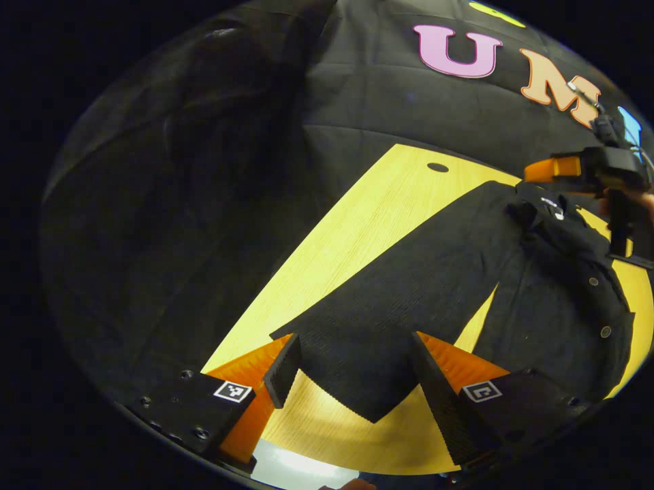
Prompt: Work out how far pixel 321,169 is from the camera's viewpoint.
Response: 0.876 metres

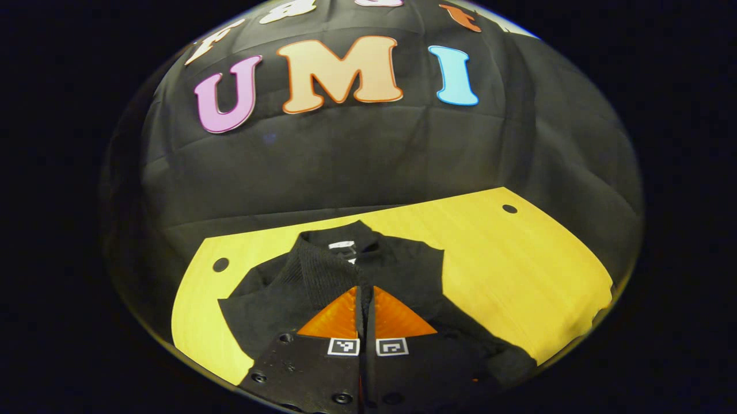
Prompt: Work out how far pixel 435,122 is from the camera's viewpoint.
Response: 0.479 metres

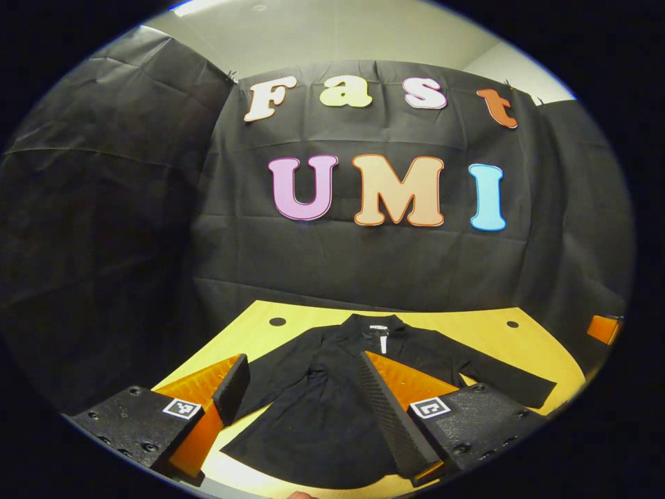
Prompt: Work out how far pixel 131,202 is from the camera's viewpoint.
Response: 0.473 metres

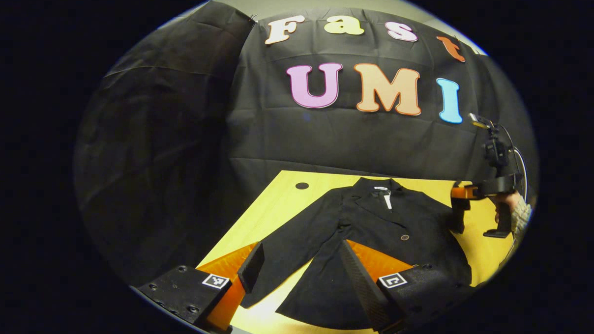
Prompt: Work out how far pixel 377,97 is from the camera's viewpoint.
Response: 0.615 metres

